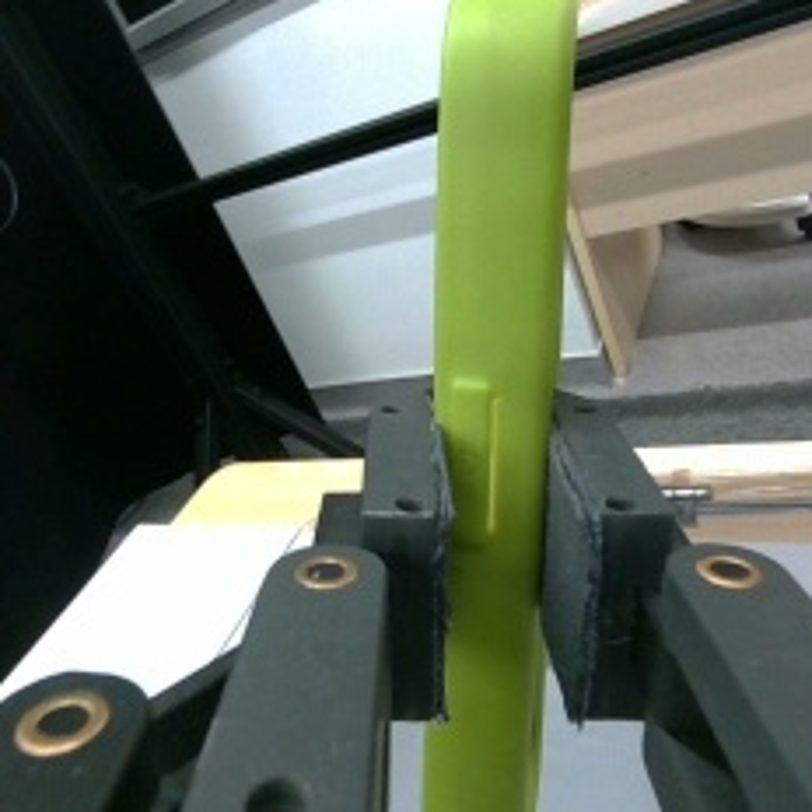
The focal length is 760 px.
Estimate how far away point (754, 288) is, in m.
1.690
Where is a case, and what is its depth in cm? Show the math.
Position in the image: (498, 337)
Endpoints: (436, 403), (551, 408)
Span in the image = √((551 - 436)² + (408 - 403)²) = 115 px
Real span ≈ 1.4 cm
Distance from the camera = focal length × real span / span in the image = 760 × 1.4 / 115 = 9.3 cm
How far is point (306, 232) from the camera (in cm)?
166.9
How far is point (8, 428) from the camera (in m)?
1.392
